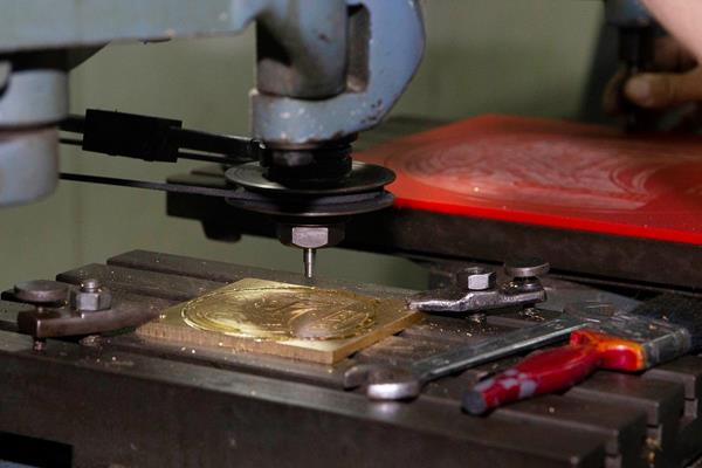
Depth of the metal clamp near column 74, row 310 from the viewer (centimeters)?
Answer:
It's about 103.1 centimetres away.
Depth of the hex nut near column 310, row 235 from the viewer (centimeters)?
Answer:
It's about 102.7 centimetres away.
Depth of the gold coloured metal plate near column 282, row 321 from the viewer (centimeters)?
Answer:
It's about 104.3 centimetres away.
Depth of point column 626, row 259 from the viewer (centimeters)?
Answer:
It's about 117.0 centimetres away.
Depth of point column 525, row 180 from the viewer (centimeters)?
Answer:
It's about 130.0 centimetres away.
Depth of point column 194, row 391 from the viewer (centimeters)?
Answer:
It's about 95.8 centimetres away.
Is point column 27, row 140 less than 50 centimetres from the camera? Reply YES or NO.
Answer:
NO
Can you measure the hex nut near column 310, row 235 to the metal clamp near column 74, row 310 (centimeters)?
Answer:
I'd say 11.8 centimetres.
